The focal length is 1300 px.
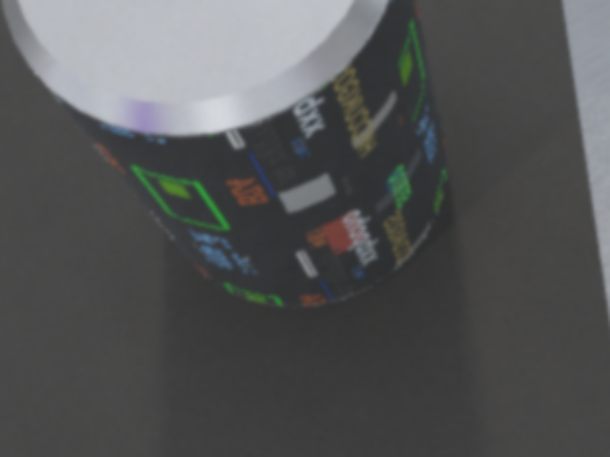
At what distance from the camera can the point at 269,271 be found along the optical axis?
0.300m

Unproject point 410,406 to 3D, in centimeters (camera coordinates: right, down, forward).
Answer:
(2.6, 4.3, 31.5)

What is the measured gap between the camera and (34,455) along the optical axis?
32.9cm

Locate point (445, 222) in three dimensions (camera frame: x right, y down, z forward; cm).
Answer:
(3.6, -0.2, 33.0)

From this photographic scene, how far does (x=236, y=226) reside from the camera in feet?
0.897

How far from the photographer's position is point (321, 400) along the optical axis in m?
0.320

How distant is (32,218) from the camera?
35.2 cm

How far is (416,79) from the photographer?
0.270 metres

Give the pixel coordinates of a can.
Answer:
(236,46)

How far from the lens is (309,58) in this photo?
228 mm

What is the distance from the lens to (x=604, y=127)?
1.850ft
